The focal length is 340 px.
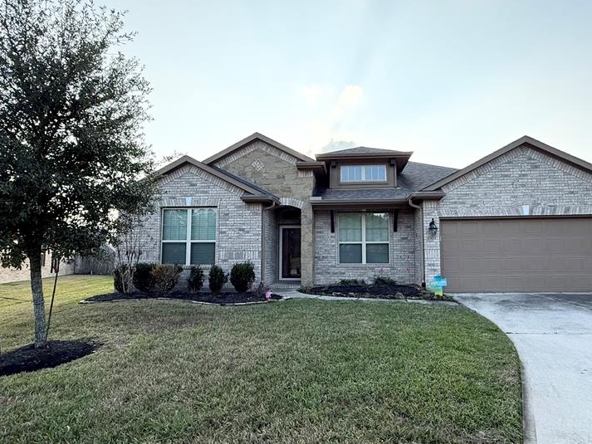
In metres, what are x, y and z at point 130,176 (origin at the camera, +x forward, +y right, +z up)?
(5.80, -2.64, 0.73)

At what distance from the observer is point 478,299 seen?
29.0 ft

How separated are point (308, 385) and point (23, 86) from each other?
5.45 meters

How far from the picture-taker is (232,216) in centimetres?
1091

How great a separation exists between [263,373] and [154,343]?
2341 millimetres

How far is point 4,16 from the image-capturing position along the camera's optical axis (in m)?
5.23

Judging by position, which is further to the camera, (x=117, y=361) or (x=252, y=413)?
(x=117, y=361)

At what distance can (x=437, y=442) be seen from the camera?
2406 millimetres

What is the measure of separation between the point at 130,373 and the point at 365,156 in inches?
415

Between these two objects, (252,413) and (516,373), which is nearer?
(252,413)

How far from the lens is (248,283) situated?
10.2 m

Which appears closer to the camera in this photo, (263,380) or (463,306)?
(263,380)

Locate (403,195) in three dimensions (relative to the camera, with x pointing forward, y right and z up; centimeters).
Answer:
(1155, 380, 91)

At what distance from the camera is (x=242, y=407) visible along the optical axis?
3.10 m

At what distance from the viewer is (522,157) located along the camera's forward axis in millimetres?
10143

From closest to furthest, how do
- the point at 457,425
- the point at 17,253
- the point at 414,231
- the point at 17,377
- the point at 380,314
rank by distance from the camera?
the point at 457,425 → the point at 17,377 → the point at 17,253 → the point at 380,314 → the point at 414,231

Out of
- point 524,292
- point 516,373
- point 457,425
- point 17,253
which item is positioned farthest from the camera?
point 524,292

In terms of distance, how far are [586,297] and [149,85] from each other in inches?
452

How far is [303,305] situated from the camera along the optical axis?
26.5 feet

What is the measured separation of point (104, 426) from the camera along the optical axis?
2.94 meters

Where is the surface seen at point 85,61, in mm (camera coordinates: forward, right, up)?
(5436, -3104, 2383)

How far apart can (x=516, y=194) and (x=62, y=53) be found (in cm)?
1146

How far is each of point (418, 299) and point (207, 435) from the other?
768 cm
